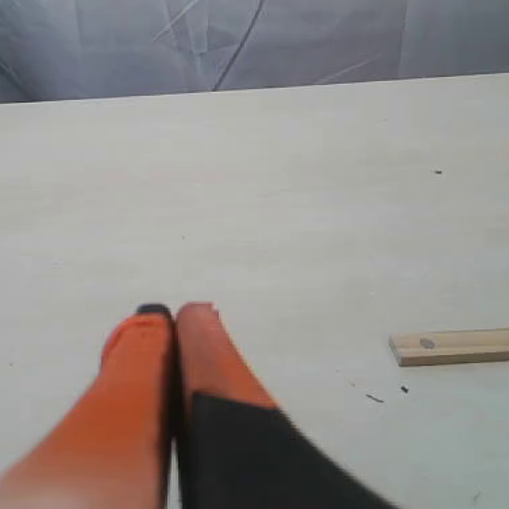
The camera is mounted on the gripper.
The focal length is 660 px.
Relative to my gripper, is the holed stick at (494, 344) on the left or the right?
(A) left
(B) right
B
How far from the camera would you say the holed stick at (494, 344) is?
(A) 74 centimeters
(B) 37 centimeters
B
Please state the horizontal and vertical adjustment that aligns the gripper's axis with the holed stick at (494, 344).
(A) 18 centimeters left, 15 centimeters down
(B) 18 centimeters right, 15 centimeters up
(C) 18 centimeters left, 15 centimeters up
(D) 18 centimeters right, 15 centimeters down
D
